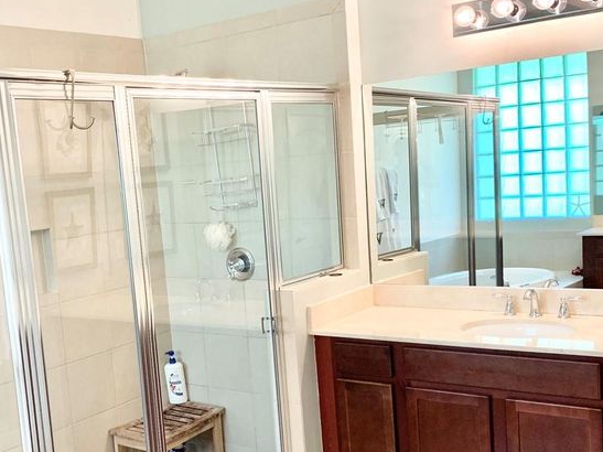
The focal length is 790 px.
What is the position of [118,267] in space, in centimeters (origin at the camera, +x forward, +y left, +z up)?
(250, 59, -13)

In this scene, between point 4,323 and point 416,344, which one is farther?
point 416,344

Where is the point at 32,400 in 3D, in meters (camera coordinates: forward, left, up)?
(2.13, 0.75, -0.49)

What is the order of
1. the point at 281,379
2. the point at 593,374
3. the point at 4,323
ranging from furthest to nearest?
the point at 281,379 → the point at 593,374 → the point at 4,323

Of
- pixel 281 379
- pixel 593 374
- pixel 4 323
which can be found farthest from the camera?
pixel 281 379

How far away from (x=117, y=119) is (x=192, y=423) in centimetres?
109

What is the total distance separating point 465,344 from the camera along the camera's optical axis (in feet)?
9.13

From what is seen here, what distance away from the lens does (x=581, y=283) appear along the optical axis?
10.1 feet

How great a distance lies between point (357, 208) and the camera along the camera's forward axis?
3.42m

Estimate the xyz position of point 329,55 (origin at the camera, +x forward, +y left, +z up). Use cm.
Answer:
(338, -11, 70)

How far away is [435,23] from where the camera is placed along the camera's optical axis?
3246 millimetres

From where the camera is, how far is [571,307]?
121 inches

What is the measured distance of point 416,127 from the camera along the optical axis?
3349 mm

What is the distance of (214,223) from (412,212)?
915 mm

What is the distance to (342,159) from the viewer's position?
3425 millimetres

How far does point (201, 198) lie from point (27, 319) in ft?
3.08

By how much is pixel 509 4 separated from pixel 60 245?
73.5 inches

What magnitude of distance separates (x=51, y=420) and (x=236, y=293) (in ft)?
3.22

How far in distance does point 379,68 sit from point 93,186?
57.1 inches

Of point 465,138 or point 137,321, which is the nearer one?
point 137,321

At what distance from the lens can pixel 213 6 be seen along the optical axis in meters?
3.64

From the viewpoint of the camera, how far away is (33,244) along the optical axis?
85.6 inches
